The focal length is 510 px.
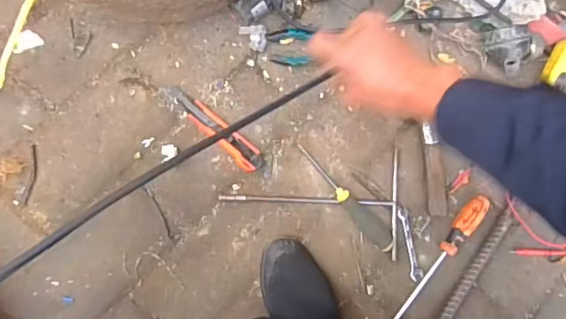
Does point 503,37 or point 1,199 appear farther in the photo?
point 503,37

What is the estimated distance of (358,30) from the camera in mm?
521

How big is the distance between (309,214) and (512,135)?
0.432 metres

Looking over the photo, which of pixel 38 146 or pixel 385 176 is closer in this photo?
pixel 38 146

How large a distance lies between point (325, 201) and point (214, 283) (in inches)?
8.24

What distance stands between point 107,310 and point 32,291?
10.5cm

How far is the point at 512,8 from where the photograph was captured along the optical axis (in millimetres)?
830

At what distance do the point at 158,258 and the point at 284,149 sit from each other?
0.815 feet

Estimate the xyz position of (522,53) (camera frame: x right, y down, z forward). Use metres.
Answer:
(0.384, -0.170, 0.824)

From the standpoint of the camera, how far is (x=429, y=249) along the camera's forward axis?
83.2 cm

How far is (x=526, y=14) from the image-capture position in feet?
2.692

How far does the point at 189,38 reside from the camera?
0.771 meters

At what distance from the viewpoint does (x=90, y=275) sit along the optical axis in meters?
0.745

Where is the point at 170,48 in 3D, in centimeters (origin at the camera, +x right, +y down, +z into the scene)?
(-16.7, -16.5, 76.4)

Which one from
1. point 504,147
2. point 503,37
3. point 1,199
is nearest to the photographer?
point 504,147

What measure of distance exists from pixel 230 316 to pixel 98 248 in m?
0.219

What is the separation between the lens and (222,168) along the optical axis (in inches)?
30.58

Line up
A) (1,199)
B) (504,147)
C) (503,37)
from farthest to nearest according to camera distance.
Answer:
(503,37) > (1,199) > (504,147)

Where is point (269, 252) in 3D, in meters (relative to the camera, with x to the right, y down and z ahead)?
(-0.021, 0.139, 0.769)

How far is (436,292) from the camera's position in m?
0.824

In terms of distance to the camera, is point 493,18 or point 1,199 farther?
point 493,18

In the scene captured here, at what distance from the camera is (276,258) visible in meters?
0.754

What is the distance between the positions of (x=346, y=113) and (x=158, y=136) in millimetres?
292
